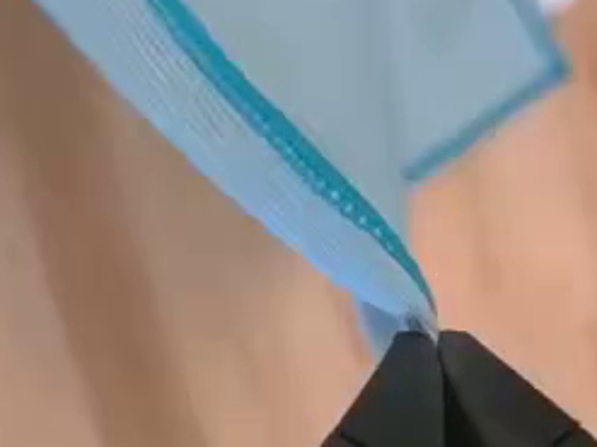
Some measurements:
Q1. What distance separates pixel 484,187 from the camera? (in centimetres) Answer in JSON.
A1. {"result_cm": 36}

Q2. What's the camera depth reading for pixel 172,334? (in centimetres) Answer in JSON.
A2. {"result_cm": 33}

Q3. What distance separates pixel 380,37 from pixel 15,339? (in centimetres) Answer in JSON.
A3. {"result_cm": 20}

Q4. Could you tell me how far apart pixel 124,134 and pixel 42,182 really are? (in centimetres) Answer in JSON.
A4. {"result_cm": 4}

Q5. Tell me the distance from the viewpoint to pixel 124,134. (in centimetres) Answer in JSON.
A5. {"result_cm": 33}

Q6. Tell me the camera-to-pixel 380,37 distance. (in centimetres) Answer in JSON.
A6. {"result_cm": 35}

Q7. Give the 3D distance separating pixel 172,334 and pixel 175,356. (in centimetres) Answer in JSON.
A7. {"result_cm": 1}

